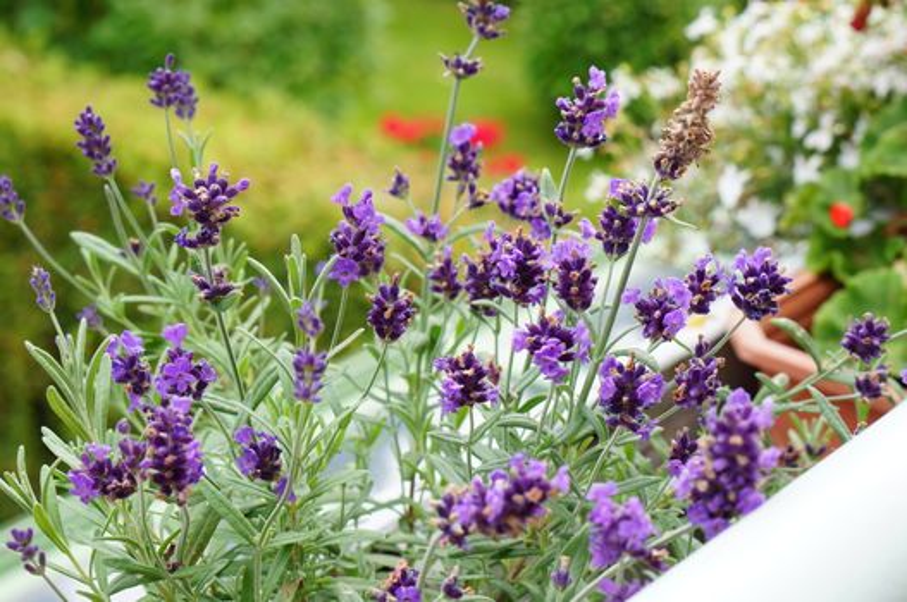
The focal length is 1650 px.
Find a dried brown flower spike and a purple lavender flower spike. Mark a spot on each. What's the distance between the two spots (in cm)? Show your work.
Dried brown flower spike: pixel (689, 126), depth ≈ 62.0 cm
Purple lavender flower spike: pixel (728, 465), depth ≈ 56.8 cm
Gap across the image ≈ 12.2 cm
Depth gap = 62.0 − 56.8 = 5.2 cm
Total distance = √(gap across the image² + depth gap²) = √(12.2² + 5.2²) = 13.3 cm
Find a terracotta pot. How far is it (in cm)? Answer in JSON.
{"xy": [790, 356], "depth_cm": 104.9}
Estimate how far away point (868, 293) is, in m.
1.19
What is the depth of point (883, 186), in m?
1.40
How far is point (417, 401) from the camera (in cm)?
83.0
